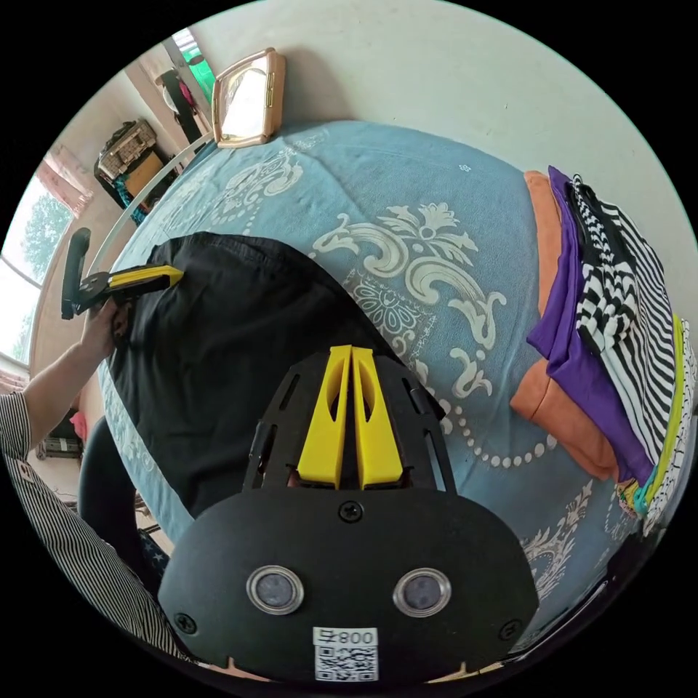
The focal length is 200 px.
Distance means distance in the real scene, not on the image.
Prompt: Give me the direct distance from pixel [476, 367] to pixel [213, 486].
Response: 39 centimeters

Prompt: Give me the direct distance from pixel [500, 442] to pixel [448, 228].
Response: 31 centimeters

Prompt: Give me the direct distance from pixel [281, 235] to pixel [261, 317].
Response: 16 centimeters

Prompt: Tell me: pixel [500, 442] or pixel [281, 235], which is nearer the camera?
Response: pixel [500, 442]

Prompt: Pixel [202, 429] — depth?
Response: 24 centimeters

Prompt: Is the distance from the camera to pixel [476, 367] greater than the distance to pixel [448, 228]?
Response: no

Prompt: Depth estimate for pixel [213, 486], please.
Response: 21 centimeters

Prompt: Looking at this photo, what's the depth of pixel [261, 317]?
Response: 26 centimeters

